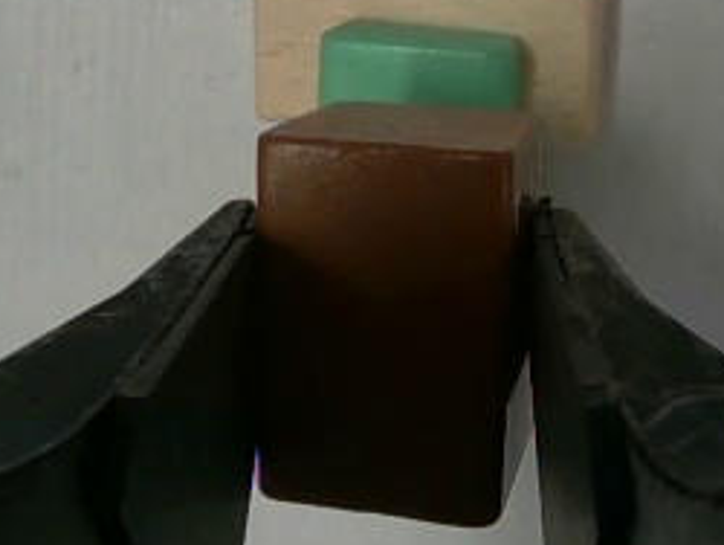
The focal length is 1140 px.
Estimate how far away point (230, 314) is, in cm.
11.9
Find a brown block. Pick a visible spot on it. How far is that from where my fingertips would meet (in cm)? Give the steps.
Where the fingertips would meet: pixel (400, 235), depth ≈ 14.9 cm
Brown block: pixel (389, 204), depth ≈ 13.1 cm
Forward = object depth - fingertip depth = 13.1 - 14.9 = -1.8 cm
Right of the fingertips ≈ -0.1 cm
Down from the fingertips ≈ -0.6 cm
Straight-line distance = sqrt(forward^2 + right^2 + down^2) = sqrt((-1.8)^2 + (-0.1)^2 + (-0.6)^2) = 1.9 cm
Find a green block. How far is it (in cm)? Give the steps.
Position in the image: (389, 65)
Opposite edges: (319, 61), (522, 67)
Apparent size = sqrt((522 - 319)^2 + (67 - 61)^2) = 203 px
Physical size ≈ 3.2 cm
Distance = focal length * physical size / apparent size = 1140 * 3.2 / 203 = 18.0 cm
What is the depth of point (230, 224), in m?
0.135
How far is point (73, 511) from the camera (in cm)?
7.1
